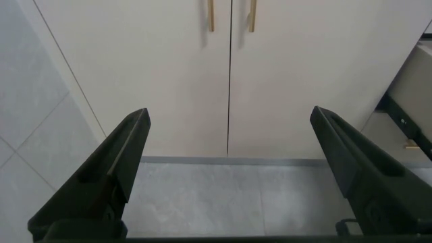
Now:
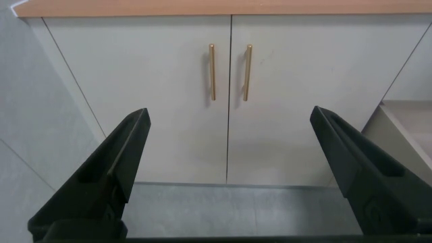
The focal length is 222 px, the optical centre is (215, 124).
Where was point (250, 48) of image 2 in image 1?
out of view
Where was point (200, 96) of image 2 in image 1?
[195, 31]
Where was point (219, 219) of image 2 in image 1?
[218, 199]
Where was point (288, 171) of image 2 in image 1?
[300, 140]
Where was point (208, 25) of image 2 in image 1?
out of view
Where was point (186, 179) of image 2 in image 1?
[181, 151]
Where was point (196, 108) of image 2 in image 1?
[191, 48]
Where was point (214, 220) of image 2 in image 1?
[213, 200]
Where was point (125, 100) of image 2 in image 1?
[104, 39]
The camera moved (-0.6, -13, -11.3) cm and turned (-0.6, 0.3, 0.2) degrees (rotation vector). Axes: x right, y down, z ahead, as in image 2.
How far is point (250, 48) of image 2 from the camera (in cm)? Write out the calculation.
In image 1: out of view, so can't triangulate
Depth by eye ≈ 45.4 cm
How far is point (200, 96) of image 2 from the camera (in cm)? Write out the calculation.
In image 1: (195, 31)
Lens distortion: small
Without the rotation = (195, 31) rotated by (0.6, -0.3, -0.2) degrees = (193, 28)
Parallax in y = 28 - 96 = -68 px
Pixels from centre = 28 - 124 = -96 px
Depth = (focal length × move down - pixels from centre × move ahead) / parallax = (222 × (-13) - (-96) × (-11.3)) / (-68) = (-2886 - 1084.8) / (-68) = -3970.8 / (-68) = 58.4 cm
